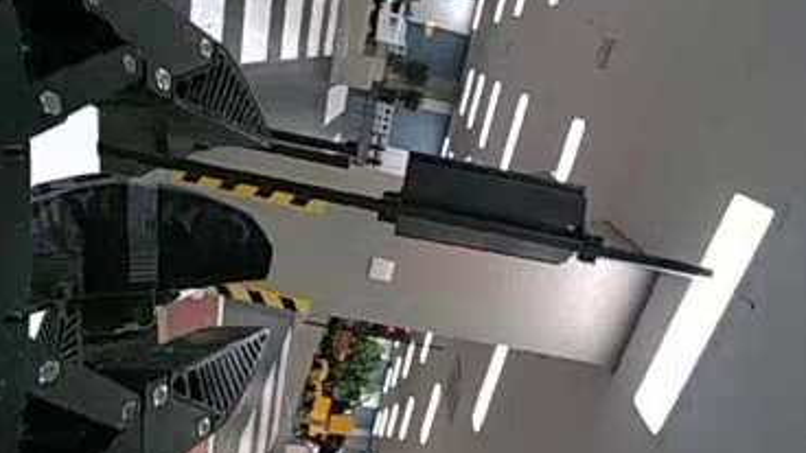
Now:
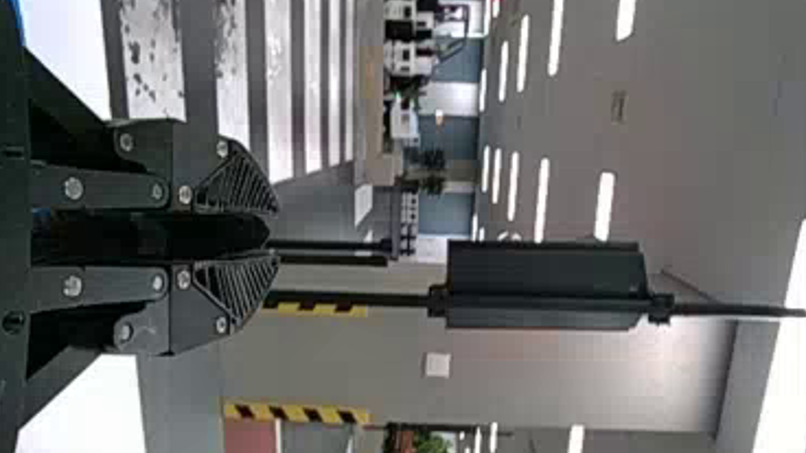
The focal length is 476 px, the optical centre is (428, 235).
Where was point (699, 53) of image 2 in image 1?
[693, 14]
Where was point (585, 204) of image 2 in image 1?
[552, 146]
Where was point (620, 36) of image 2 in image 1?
out of view
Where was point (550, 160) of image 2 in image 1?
[530, 96]
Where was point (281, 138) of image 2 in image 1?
[258, 17]
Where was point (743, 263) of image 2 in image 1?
[677, 225]
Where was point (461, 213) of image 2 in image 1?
[433, 133]
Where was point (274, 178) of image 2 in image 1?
[247, 59]
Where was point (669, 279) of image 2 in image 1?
[610, 228]
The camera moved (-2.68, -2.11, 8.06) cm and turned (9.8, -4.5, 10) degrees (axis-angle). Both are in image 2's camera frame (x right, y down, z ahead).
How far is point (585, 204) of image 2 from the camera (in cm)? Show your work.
Match in image 1: (552, 146)
Lens distortion: small
Without the rotation = (552, 146) rotated by (-9.8, 4.5, -10) degrees = (579, 204)
Shift in x = 579 - 585 = -6 px, too small to triangulate
Estimated depth ≈ 459.0 cm
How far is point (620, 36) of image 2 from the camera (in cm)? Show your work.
Match in image 1: out of view, so can't triangulate
Estimated depth ≈ 387.2 cm
